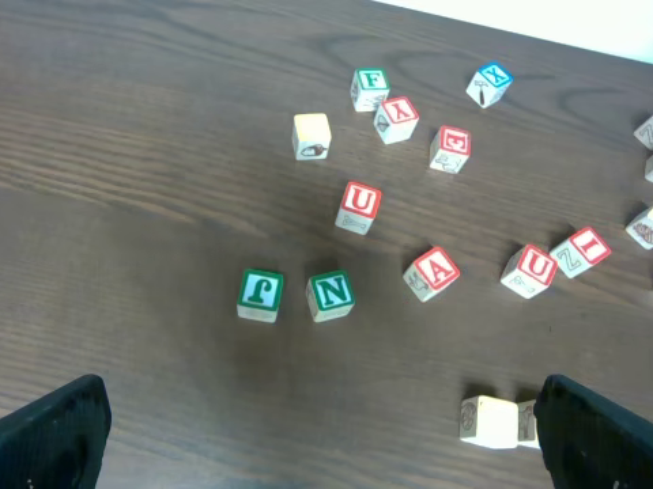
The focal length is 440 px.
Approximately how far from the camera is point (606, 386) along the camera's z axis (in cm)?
36.8

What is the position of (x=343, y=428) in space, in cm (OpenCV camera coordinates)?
(1.2, 13.5, 32.3)

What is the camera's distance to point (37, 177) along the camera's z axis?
0.373m

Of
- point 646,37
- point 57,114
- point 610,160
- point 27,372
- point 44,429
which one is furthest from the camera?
point 646,37

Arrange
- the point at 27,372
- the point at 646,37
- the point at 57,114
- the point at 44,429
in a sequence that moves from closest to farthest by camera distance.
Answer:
1. the point at 44,429
2. the point at 27,372
3. the point at 57,114
4. the point at 646,37

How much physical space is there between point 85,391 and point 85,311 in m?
0.280

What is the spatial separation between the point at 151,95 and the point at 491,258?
360 millimetres

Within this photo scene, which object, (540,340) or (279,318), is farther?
(540,340)

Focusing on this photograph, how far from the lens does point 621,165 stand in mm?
483

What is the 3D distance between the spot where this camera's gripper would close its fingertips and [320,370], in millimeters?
251

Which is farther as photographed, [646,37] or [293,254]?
[646,37]

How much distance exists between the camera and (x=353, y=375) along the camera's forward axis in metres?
0.341

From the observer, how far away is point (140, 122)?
41.3 cm

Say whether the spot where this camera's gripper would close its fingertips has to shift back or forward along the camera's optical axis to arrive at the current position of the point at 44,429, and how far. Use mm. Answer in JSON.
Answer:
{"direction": "back", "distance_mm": 21}

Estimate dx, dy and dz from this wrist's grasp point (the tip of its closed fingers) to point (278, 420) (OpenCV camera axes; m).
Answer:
(-0.033, 0.094, 0.223)

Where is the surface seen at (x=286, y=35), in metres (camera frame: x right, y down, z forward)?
(-0.045, -0.234, 0.493)

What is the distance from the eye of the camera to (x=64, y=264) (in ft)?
1.129

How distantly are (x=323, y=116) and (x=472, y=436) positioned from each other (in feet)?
0.959

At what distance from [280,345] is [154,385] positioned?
0.096 m

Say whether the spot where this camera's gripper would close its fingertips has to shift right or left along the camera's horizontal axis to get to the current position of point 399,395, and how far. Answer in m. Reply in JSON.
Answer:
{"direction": "right", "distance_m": 0.058}

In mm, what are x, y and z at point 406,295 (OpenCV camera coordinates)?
(67, 43, 377)

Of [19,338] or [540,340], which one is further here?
[540,340]

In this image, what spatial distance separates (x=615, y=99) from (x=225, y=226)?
483 mm

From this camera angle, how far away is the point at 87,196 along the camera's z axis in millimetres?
373

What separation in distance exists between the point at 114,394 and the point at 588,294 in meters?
0.405

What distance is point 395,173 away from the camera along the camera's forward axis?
16.96 inches

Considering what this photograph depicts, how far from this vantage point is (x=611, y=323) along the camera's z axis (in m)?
0.394
